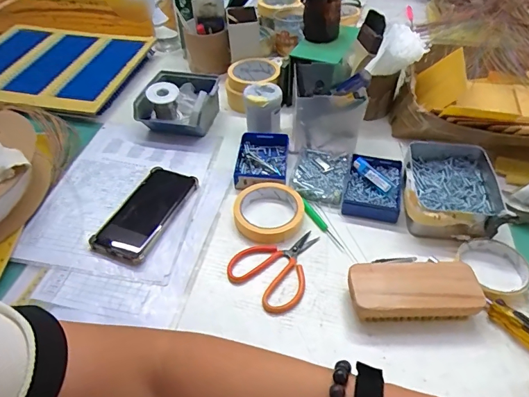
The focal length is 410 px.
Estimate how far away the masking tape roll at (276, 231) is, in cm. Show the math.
Opposite edges: (232, 213), (304, 213)
Physical size parallel to the image plane ~ 9.9 cm
Size in pixels = 304 - 232 = 72 px
Depth = focal length * physical size / size in pixels = 410 * 9.9 / 72 = 56.4 cm
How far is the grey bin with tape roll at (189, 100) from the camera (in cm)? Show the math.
Opposite edges: (133, 103), (219, 104)
Physical size parallel to the image plane ~ 15.2 cm
Size in pixels = sqrt((219 - 133)**2 + (104 - 103)**2) = 86 px
Depth = focal length * physical size / size in pixels = 410 * 15.2 / 86 = 72.5 cm
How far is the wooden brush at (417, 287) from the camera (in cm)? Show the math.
Opposite edges: (349, 293), (482, 289)
Physical size parallel to the image plane ~ 15.0 cm
Size in pixels = sqrt((482 - 349)**2 + (293 - 289)**2) = 133 px
Depth = focal length * physical size / size in pixels = 410 * 15.0 / 133 = 46.2 cm
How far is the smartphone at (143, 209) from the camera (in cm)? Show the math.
Opposite edges: (185, 174), (110, 257)
Physical size parallel to the image plane ~ 16.0 cm
Size in pixels = sqrt((185 - 110)**2 + (257 - 174)**2) = 112 px
Depth = focal length * physical size / size in pixels = 410 * 16.0 / 112 = 58.6 cm
